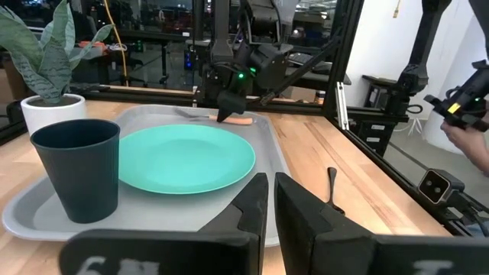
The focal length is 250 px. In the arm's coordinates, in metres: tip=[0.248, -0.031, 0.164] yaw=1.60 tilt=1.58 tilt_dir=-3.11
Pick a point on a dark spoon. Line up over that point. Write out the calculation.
Dark spoon: at (331, 171)
Where the gripper would land: below the picture
Error right in the picture ≈ 0.170 m
Error up in the picture ≈ 0.325 m
Picture right, in the arm's axes = (cos(yaw), sin(yaw)) = (cos(1.60), sin(1.60)) = (-0.029, 1.000)
Picture up, in the arm's axes = (-sin(yaw), cos(yaw)) = (-1.000, -0.029)
Move = error right * picture right + error up * picture up = 0.170 * (-0.029, 1.000) + 0.325 * (-1.000, -0.029) = (-0.330, 0.161) m
Target = tip + move = (0.248, -0.031) + (-0.330, 0.161) = (-0.082, 0.130) m
Length of the move = sqrt((-0.330)^2 + 0.161^2) = 0.367 m
Lined up before moving (within 0.02 m)? 0.367 >= 0.02, so no
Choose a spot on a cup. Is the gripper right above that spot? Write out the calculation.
Cup: at (79, 134)
Where the gripper would land: below the picture
Error right in the picture ≈ -0.207 m
Error up in the picture ≈ 0.184 m
Picture right, in the arm's axes = (cos(yaw), sin(yaw)) = (cos(1.60), sin(1.60)) = (-0.029, 1.000)
Picture up, in the arm's axes = (-sin(yaw), cos(yaw)) = (-1.000, -0.029)
Move = error right * picture right + error up * picture up = -0.207 * (-0.029, 1.000) + 0.184 * (-1.000, -0.029) = (-0.178, -0.212) m
Target = tip + move = (0.248, -0.031) + (-0.178, -0.212) = (0.070, -0.243) m
Length of the move = sqrt((-0.178)^2 + (-0.212)^2) = 0.277 m
Lined up (within 0.02 m)? 0.277 >= 0.02, so no
